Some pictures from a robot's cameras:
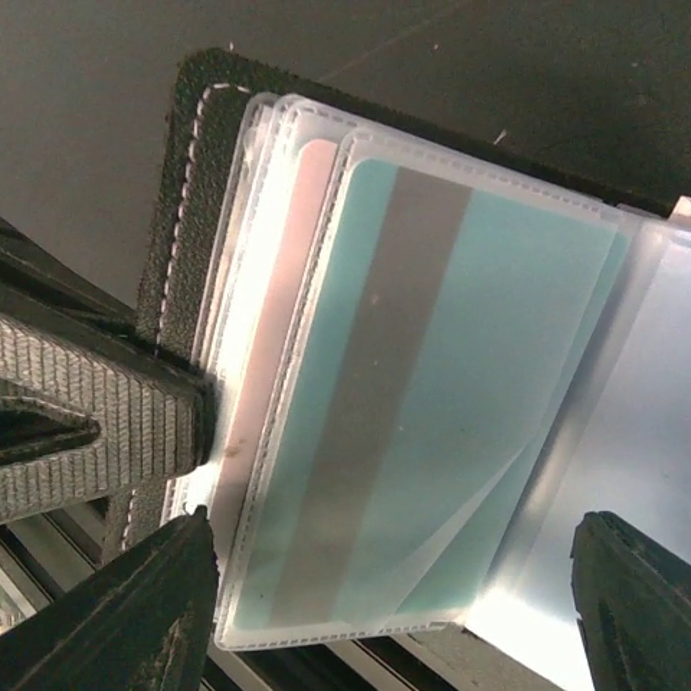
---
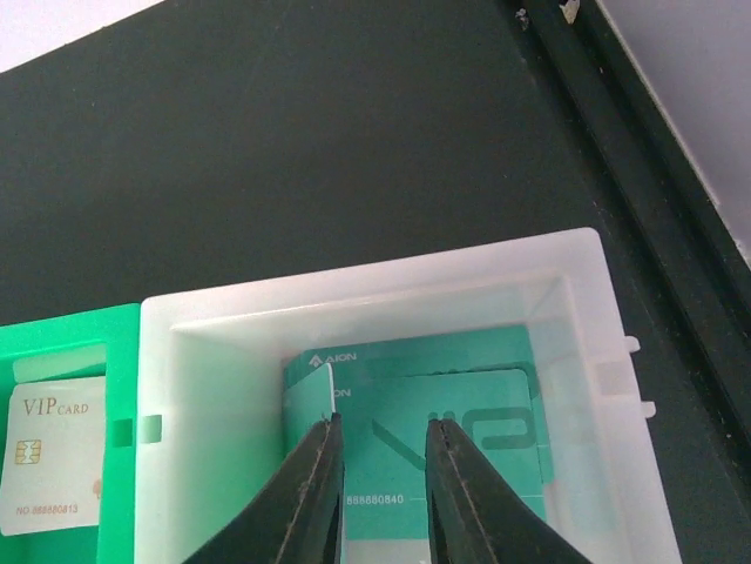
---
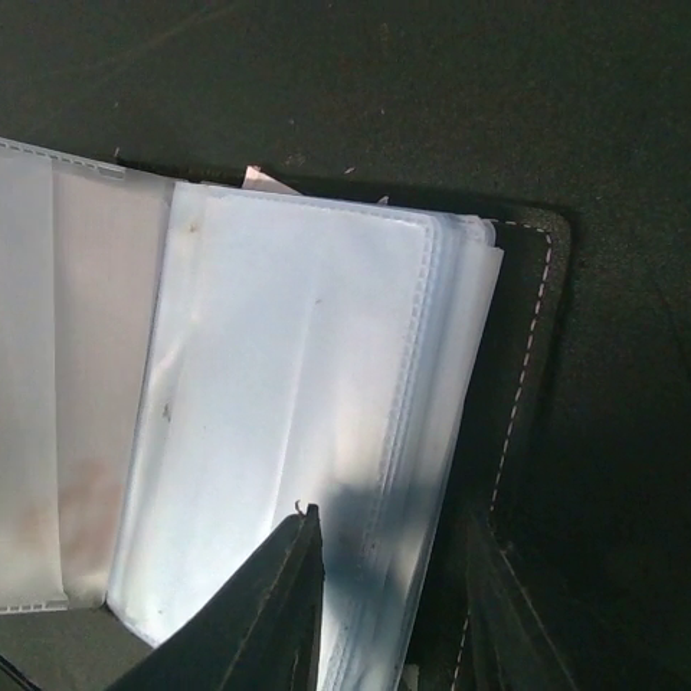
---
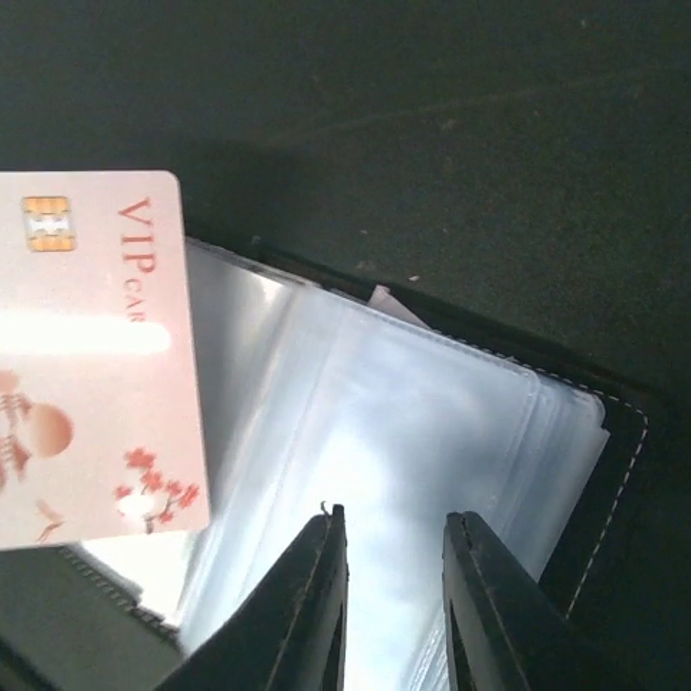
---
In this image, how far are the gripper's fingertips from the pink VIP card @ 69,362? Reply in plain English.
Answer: Approximately 3.0 in.
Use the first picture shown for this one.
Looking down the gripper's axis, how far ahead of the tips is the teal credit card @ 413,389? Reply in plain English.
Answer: Looks like 0.5 in.
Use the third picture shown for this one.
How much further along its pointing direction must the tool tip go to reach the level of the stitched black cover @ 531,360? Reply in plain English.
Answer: It's 0.6 in.
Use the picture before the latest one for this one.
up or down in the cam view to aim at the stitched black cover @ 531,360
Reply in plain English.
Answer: Up, as the camera sees it.
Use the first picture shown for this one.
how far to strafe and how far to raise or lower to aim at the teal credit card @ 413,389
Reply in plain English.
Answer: The move is 0.1 in right and 0.9 in up.
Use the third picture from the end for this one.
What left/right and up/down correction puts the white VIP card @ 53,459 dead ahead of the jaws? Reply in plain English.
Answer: Correction is 5.0 in left and 2.6 in down.
